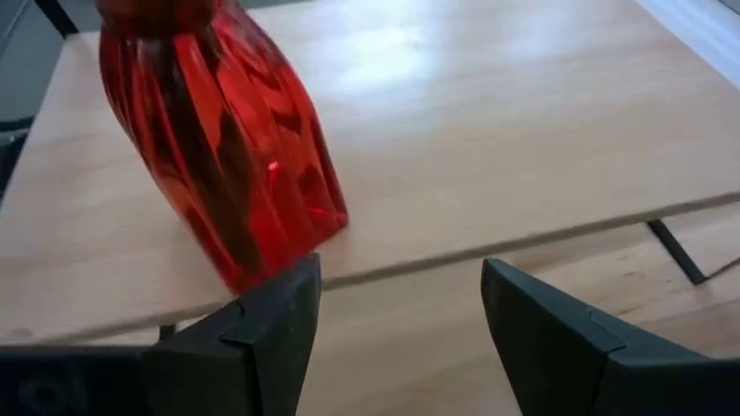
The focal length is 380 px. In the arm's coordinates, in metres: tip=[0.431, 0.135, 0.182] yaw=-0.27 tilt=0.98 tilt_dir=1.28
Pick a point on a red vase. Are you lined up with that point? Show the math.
Red vase: at (209, 98)
Spot straight below the gripper: (381, 393)
Error right in the image ≈ -0.057 m
Error up in the image ≈ 0.038 m
Image right, in the arm's axes = (cos(yaw), sin(yaw)) = (cos(-0.27), sin(-0.27)) = (0.964, -0.267)
Image up, in the arm's axes = (-sin(yaw), cos(yaw)) = (0.267, 0.964)
Move = error right × image right + error up × image up = -0.057 × (0.964, -0.267) + 0.038 × (0.267, 0.964) = (-0.045, 0.052) m
Goal = tip + move = (0.431, 0.135) + (-0.045, 0.052) = (0.386, 0.187) m
Length of the move = √((-0.045)² + 0.052²) = 0.069 m
Lined up (within 0.02 m)? 0.069 ≥ 0.02, so no
